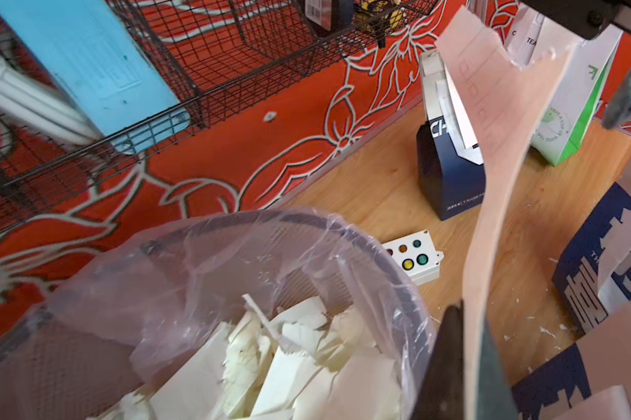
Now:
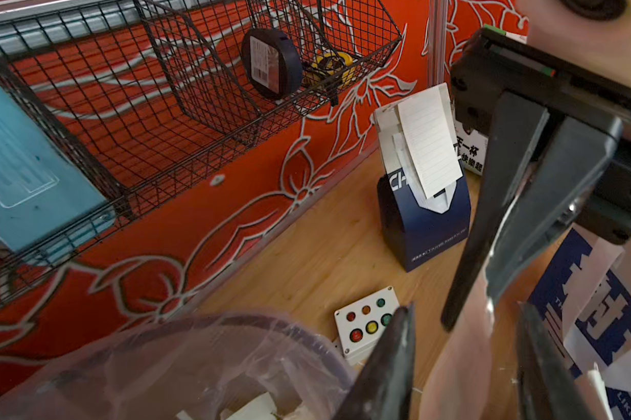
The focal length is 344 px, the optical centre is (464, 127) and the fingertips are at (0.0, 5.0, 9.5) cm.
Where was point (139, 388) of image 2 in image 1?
[212, 265]
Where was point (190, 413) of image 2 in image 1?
[253, 297]
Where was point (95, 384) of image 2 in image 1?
[176, 256]
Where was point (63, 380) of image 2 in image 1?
[150, 249]
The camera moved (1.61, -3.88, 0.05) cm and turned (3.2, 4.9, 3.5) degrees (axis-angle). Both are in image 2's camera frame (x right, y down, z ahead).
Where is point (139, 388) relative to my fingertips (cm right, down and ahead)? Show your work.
Match in image 1: (212, 265)
Lens distortion: small, but non-square pixels can throw off triangulation
Estimated depth ≈ 20.6 cm
Right of the camera ≈ -19.5 cm
Down from the camera ≈ 14.7 cm
From the fingertips = (right, down, depth) − fingertips = (-19.5, 14.7, 20.6) − (0.0, 5.0, 9.5) = (-19.5, 9.7, 11.1) cm
Between the fingers? no
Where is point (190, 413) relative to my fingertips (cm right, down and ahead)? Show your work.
Match in image 1: (253, 297)
Lens distortion: small, but non-square pixels can throw off triangulation
Estimated depth ≈ 23.0 cm
Right of the camera ≈ -18.4 cm
Down from the camera ≈ 17.9 cm
From the fingertips = (right, down, depth) − fingertips = (-18.4, 17.9, 23.0) − (0.0, 5.0, 9.5) = (-18.4, 12.9, 13.5) cm
Between the fingers? no
